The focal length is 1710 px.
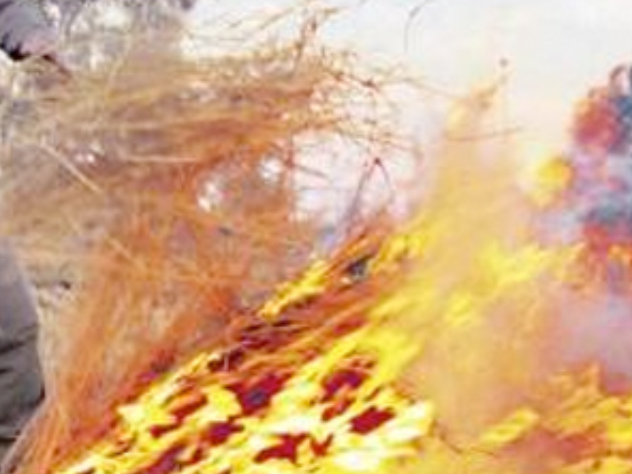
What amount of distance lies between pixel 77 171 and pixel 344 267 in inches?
37.6

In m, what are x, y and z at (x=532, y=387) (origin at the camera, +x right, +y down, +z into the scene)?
(0.55, 0.39, 4.38)

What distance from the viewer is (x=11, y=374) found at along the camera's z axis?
6525 millimetres

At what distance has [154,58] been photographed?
410 cm

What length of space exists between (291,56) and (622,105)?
134 centimetres

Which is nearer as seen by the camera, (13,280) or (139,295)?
(139,295)

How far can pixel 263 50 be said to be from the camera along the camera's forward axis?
4241mm

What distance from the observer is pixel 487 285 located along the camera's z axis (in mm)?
4433

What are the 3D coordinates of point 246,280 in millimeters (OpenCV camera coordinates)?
(-185, 117, 4563)

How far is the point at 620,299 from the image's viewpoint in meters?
4.71

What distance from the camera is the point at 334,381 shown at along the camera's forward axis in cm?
434

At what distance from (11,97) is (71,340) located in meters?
0.69

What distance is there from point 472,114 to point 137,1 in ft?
3.12

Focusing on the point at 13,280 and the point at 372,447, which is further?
the point at 13,280

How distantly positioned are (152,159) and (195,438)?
0.81 m

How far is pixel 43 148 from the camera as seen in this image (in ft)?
13.0

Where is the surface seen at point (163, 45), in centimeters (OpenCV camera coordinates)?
(-37, -46, 413)

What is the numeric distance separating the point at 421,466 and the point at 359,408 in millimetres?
223

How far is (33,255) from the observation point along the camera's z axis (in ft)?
13.4

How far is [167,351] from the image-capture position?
4.62 m

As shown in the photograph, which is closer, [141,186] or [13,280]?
[141,186]
